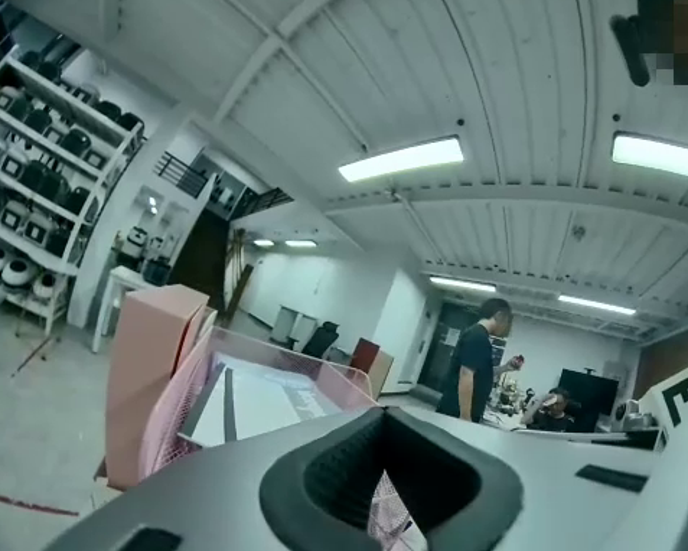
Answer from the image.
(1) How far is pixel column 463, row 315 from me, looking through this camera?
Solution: 4.38 m
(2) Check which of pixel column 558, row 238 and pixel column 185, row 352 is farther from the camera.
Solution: pixel column 558, row 238
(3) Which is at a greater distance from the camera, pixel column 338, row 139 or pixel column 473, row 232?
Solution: pixel column 473, row 232
